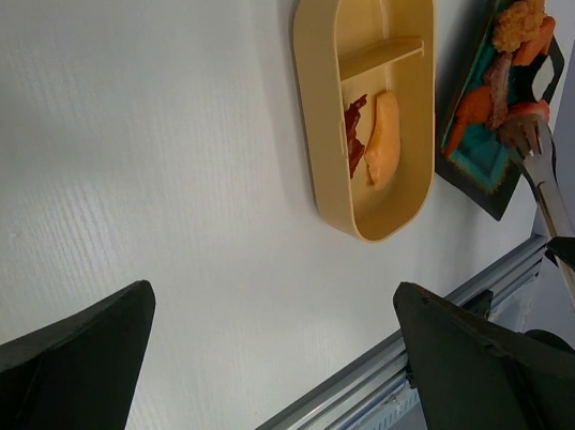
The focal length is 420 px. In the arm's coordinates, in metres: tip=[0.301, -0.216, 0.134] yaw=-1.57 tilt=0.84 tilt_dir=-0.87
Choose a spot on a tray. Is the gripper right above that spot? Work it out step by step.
Tray: at (362, 37)
Going straight down, the gripper lands at: (138, 210)
Error right in the picture: about 0.175 m
Error up in the picture: about 0.100 m
Picture right, in the arm's axes = (cos(yaw), sin(yaw)) = (cos(-1.57), sin(-1.57)) = (0.001, -1.000)
Picture up, in the arm's axes = (-sin(yaw), cos(yaw)) = (1.000, 0.001)
Move = error right * picture right + error up * picture up = 0.175 * (0.001, -1.000) + 0.100 * (1.000, 0.001) = (0.100, -0.175) m
New position = tip + move = (0.301, -0.216) + (0.100, -0.175) = (0.401, -0.391) m
Length of the move = sqrt(0.100^2 + (-0.175)^2) = 0.202 m
Lined up (within 0.02 m)? 0.202 >= 0.02, so no
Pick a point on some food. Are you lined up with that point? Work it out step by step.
Food: at (381, 157)
Going straight down, the gripper lands at: (138, 210)
Error right in the picture: about 0.200 m
Error up in the picture: about 0.011 m
Picture right, in the arm's axes = (cos(yaw), sin(yaw)) = (cos(-1.57), sin(-1.57)) = (0.001, -1.000)
Picture up, in the arm's axes = (-sin(yaw), cos(yaw)) = (1.000, 0.001)
Move = error right * picture right + error up * picture up = 0.200 * (0.001, -1.000) + 0.011 * (1.000, 0.001) = (0.011, -0.200) m
New position = tip + move = (0.301, -0.216) + (0.011, -0.200) = (0.312, -0.416) m
Length of the move = sqrt(0.011^2 + (-0.200)^2) = 0.200 m
Lined up (within 0.02 m)? 0.200 >= 0.02, so no
